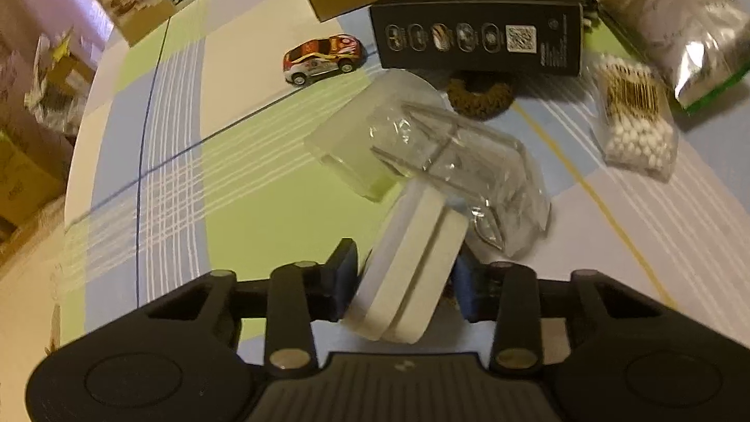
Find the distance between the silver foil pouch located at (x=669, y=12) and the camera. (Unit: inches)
7.4 inches
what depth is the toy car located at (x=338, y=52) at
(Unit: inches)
11.0 inches
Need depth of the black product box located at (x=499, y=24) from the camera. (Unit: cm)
19.8 centimeters
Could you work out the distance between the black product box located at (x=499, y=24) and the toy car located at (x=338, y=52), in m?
0.130 meters
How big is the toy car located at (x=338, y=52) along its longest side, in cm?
6.4 centimeters
